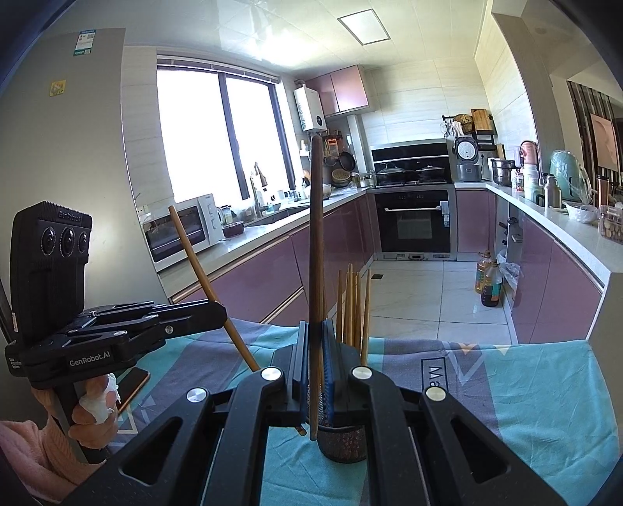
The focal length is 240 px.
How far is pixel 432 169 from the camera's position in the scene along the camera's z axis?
199.0 centimetres

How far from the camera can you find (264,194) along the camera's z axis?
1.753 m

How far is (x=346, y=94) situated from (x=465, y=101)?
133.7cm

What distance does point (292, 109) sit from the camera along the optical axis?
207.9 centimetres

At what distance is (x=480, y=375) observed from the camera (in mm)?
257

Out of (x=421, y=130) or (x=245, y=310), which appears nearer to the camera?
(x=245, y=310)

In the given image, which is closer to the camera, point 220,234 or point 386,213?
point 220,234

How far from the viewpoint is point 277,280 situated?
117.4 centimetres

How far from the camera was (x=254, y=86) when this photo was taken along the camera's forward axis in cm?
180.2

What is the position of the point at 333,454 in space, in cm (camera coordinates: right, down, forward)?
(2.2, 20.6, 20.5)

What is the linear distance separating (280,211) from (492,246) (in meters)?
1.940

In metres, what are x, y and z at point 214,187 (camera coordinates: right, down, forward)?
(-0.714, -0.589, 1.564)

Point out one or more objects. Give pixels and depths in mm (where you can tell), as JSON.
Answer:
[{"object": "phone", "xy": [134, 383], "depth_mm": 355}, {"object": "cup", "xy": [343, 442], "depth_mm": 187}, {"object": "tiled floor", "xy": [409, 296], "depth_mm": 1754}, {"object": "dark brown chopstick", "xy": [316, 234]}]

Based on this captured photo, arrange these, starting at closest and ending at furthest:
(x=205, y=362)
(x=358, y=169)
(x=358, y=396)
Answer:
1. (x=358, y=396)
2. (x=205, y=362)
3. (x=358, y=169)

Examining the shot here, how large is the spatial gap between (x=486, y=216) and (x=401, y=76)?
5.906ft

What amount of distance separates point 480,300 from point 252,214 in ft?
5.886

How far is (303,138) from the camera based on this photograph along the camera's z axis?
88.51 inches

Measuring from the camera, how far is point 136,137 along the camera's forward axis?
88.9cm
